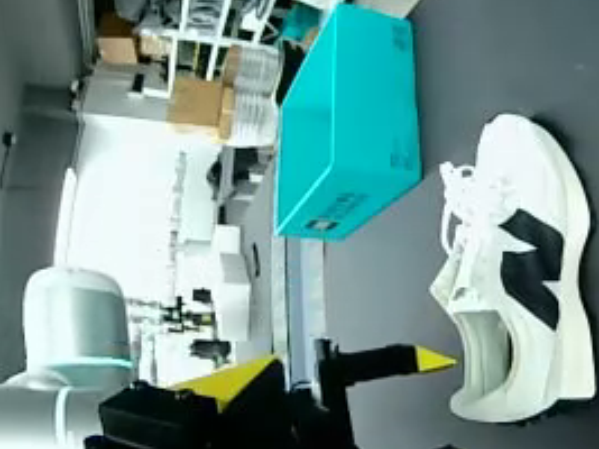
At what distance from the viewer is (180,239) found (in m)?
4.355

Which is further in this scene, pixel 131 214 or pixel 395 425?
pixel 131 214

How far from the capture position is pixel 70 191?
15.592 feet

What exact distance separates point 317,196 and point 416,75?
24.9 cm

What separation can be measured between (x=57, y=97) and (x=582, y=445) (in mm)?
5766

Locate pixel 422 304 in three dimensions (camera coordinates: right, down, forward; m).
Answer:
(0.169, 0.113, 0.638)

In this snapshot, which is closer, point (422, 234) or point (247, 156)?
point (422, 234)

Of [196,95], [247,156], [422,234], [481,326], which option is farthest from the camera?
[247,156]

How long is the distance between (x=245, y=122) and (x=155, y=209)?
7.058 ft

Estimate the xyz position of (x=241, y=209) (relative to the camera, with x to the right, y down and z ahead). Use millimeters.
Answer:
(-536, -125, 4280)

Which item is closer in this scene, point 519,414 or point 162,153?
point 519,414

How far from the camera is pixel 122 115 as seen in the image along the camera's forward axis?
4.953 meters

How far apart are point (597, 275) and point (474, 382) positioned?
0.475 feet

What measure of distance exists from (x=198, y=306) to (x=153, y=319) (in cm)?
246.7

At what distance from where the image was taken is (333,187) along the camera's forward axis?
0.697 metres

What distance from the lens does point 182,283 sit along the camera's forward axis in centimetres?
427.7

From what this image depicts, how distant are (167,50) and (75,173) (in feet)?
5.389

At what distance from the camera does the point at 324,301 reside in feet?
3.554

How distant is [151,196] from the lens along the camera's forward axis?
15.716ft

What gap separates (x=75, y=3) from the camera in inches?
165.45

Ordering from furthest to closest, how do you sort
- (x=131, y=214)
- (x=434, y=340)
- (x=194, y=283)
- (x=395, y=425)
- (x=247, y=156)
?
(x=131, y=214)
(x=194, y=283)
(x=247, y=156)
(x=395, y=425)
(x=434, y=340)

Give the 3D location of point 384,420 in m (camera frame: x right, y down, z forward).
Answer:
(0.125, 0.332, 0.743)

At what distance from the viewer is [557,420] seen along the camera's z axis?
37.1cm
